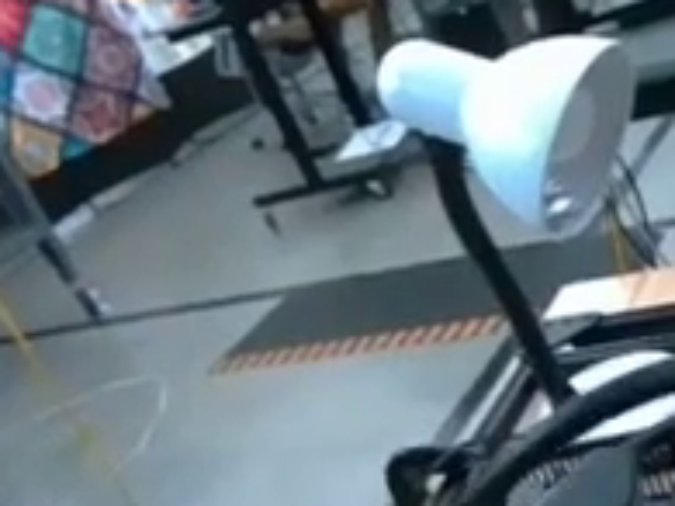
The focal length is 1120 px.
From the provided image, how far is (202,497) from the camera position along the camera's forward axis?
10.029 ft

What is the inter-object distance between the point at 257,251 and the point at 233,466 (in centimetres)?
170.9

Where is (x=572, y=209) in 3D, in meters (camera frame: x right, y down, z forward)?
(0.146, -0.027, 0.692)

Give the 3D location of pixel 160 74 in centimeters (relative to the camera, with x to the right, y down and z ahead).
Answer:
(-90.5, -97.0, 668.6)

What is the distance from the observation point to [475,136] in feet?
2.298

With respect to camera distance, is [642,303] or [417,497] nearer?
[417,497]

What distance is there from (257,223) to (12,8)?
2.022 m

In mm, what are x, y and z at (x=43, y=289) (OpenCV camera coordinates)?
(-1194, 164, 5286)

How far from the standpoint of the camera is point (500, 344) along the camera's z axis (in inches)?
120.64

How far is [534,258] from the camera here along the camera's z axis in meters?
3.494

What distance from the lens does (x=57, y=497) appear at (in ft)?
11.367

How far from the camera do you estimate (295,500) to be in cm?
281.4

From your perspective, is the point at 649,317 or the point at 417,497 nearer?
the point at 417,497

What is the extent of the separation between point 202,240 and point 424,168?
1.045m

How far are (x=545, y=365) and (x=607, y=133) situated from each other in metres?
0.201

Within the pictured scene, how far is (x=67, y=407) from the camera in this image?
406.8 cm

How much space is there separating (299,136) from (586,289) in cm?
384.8

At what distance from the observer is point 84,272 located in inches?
217.20

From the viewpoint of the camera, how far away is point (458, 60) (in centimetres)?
71.8

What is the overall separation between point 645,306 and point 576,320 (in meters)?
0.066
